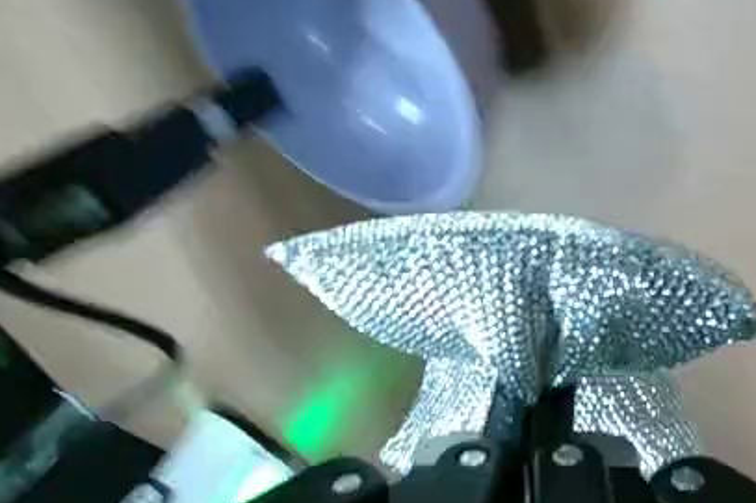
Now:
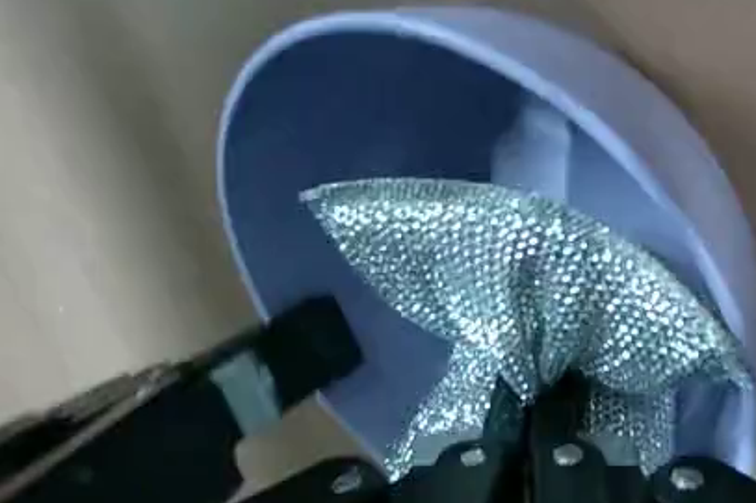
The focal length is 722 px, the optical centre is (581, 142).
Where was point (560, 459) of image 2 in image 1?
on the gripper
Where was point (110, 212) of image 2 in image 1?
[106, 26]
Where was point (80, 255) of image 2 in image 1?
[83, 62]
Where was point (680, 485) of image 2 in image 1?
on the gripper
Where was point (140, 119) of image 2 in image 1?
out of view
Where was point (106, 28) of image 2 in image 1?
out of view
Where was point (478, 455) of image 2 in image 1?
on the gripper
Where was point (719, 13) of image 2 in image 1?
out of view
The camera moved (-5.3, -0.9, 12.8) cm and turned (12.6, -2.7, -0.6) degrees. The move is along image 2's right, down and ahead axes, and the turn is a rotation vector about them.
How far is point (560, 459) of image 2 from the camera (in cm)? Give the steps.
In image 1: it moves with the camera, so can't triangulate
Depth ~ 10.6 cm
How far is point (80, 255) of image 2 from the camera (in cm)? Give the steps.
In image 1: (83, 62)
Lens distortion: small
Without the rotation = (83, 62) rotated by (-12.6, 2.7, 0.6) degrees = (132, 217)
Disparity in x = 132 - 80 = 52 px
Pixels from centre = 132 - 581 = -449 px
Depth = (focal length * move right - pixels from centre * move ahead) / disparity = (722 * (-5.3) - (-449) * 12.8) / 52 = (-3826.6 - (-5747.2)) / 52 = 1920.6 / 52 = 36.9 cm
